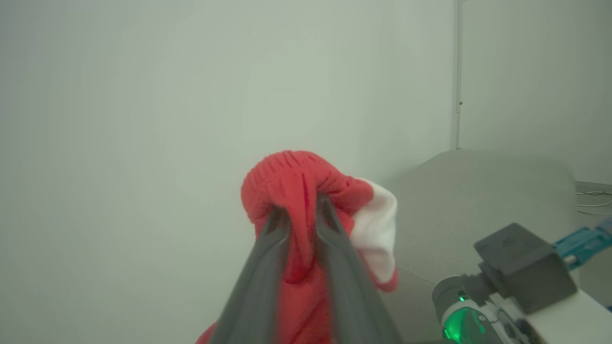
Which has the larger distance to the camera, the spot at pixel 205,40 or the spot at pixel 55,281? spot at pixel 205,40
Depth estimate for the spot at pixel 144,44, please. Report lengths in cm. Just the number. 44.3
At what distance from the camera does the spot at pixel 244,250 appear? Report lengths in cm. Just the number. 66.9
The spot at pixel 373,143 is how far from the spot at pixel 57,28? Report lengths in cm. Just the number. 98.0
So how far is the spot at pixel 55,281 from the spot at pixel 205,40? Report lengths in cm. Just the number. 57.3
